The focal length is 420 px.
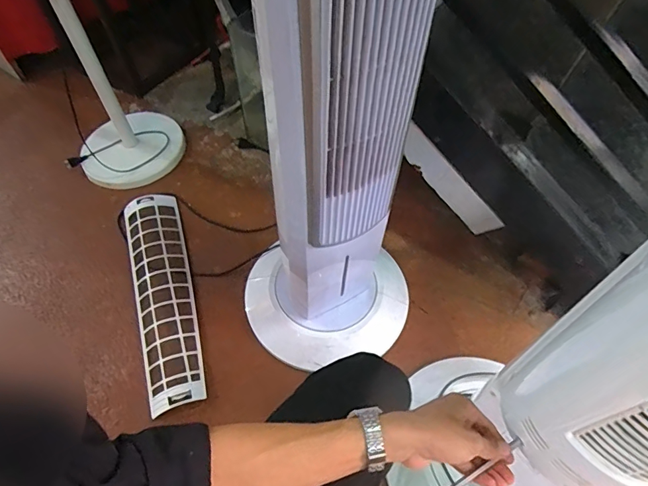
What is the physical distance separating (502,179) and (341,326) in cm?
47.5

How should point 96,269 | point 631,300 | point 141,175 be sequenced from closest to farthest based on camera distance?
point 631,300
point 96,269
point 141,175

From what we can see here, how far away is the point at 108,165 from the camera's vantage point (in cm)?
115.3

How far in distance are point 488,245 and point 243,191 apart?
2.049 ft

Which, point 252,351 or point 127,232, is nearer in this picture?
point 252,351

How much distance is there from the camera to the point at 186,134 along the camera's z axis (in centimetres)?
122.1

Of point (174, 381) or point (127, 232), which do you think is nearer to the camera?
point (174, 381)

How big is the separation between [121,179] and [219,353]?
581 millimetres

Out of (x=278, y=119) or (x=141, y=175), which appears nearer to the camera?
(x=278, y=119)

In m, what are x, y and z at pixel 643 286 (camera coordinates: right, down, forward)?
(0.223, 0.030, 0.317)

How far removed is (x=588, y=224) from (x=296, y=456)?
2.023ft

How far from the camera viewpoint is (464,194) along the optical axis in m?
0.825

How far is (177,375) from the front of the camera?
799mm

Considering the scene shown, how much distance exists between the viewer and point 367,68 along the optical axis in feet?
1.289

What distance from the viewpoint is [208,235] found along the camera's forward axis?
1059 millimetres

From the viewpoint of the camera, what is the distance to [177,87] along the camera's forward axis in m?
1.386

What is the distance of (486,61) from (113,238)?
2.972ft

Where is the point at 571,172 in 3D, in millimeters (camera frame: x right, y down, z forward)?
(477, -137, 863)

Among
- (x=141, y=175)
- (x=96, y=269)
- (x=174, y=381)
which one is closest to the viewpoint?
(x=174, y=381)

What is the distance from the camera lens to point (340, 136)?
45.0 cm

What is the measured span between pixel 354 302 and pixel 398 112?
484mm

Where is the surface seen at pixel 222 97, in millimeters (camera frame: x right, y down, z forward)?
(-304, -433, 1238)

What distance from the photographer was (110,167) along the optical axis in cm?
114.7
